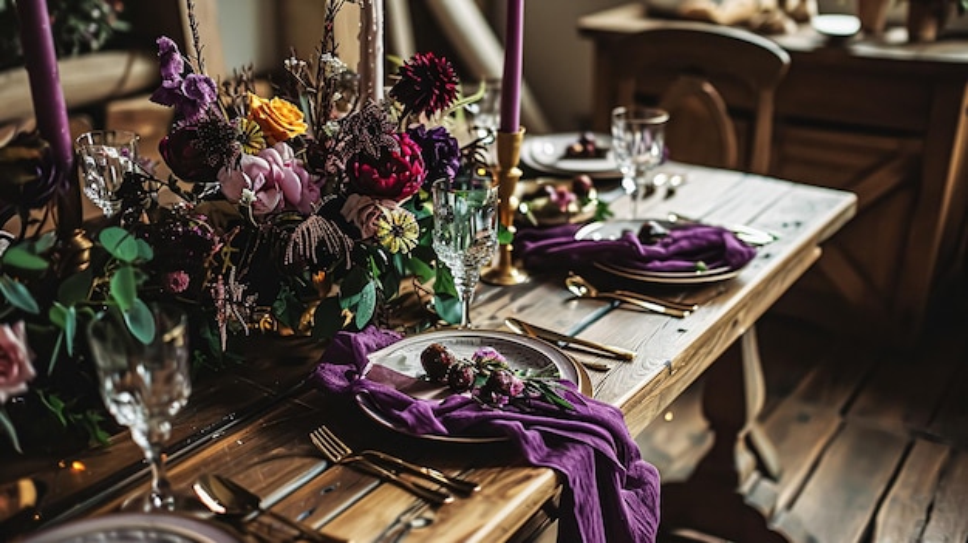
1. Which of the two, the wine glass near (x=144, y=387) or the white ceramic plate near (x=464, y=348), is bigger when measured along its longest axis?
Options: the white ceramic plate | the wine glass
the white ceramic plate
2. Compute the norm of the vector from the gold candlestick holder near (x=506, y=209) to the wine glass near (x=144, y=387).
Options: 1.32 metres | 0.69 metres | 0.19 metres | 0.36 metres
0.69 metres
3. Tell me the width of the wine glass near (x=144, y=387) in the real world.
Options: 0.72 metres | 0.09 metres | 0.18 metres | 0.36 metres
0.09 metres
4. Give the 3D distance separating the white ceramic plate near (x=464, y=348) and the purple napkin near (x=633, y=249).
Options: 1.58 metres | 0.75 metres | 3.30 metres | 0.36 metres
0.36 metres
5. Give the true size of the gold candlestick holder near (x=506, y=209) along its longest axis.
Options: 0.10 metres | 0.20 metres
0.20 metres
